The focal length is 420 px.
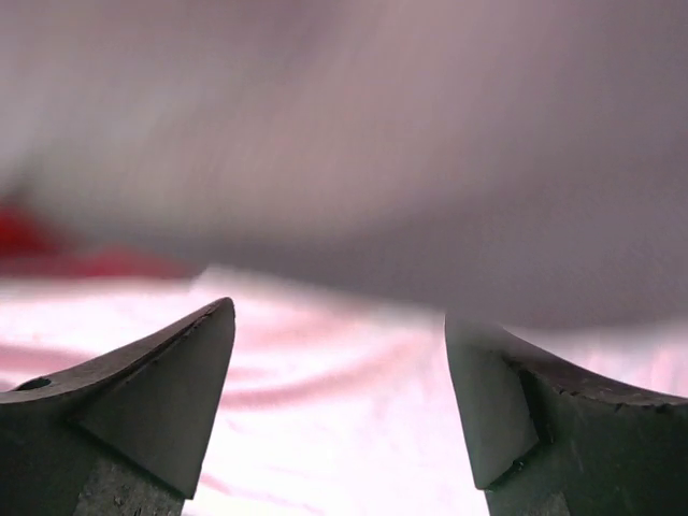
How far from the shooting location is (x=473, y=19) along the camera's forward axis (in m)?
0.110

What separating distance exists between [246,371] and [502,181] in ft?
0.560

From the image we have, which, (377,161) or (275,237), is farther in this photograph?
(275,237)

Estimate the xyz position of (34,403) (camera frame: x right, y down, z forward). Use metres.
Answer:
(-0.044, 0.020, 0.058)

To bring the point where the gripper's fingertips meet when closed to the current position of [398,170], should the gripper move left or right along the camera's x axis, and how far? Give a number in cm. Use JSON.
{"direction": "right", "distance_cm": 2.1}

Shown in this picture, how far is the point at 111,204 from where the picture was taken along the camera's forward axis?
0.186 m

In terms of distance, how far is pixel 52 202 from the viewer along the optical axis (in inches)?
7.72

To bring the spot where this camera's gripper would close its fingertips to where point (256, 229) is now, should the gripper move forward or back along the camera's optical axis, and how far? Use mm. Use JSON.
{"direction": "forward", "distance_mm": 23}

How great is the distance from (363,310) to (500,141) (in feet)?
0.295

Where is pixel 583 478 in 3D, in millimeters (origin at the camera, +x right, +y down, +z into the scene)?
(34, 32, 61)

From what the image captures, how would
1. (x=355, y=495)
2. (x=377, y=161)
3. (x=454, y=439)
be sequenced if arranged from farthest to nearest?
1. (x=355, y=495)
2. (x=454, y=439)
3. (x=377, y=161)

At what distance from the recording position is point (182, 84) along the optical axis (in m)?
0.144

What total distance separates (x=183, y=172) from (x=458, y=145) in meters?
0.105

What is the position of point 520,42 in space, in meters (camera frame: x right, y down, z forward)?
(0.044, -0.056, 0.110)

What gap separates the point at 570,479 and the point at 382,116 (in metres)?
0.106

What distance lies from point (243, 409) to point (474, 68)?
228 millimetres

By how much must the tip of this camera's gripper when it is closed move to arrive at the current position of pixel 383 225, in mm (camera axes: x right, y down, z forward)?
(17, -30, 6)

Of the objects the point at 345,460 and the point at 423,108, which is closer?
the point at 423,108

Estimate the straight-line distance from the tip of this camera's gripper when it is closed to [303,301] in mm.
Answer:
44

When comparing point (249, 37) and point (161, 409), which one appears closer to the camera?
point (161, 409)

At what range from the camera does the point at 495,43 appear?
112 millimetres

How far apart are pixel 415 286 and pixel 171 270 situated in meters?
0.117

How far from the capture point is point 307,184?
15.3 centimetres

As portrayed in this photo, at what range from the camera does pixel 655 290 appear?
0.141 metres

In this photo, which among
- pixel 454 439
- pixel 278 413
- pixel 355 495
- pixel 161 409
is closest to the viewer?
pixel 161 409

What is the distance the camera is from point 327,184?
0.496ft

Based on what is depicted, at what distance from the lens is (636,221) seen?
0.426ft
